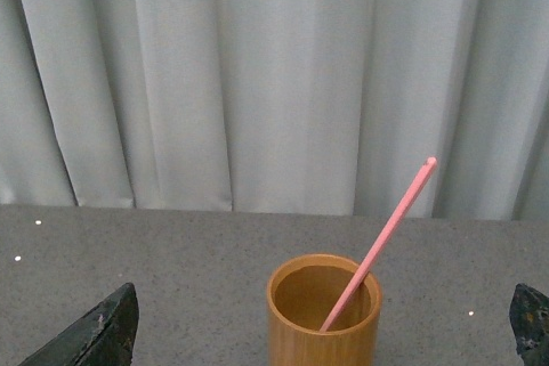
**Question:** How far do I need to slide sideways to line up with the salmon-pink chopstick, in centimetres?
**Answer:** 9.0 centimetres to the right

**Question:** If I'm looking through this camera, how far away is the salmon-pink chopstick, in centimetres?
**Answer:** approximately 30.0 centimetres

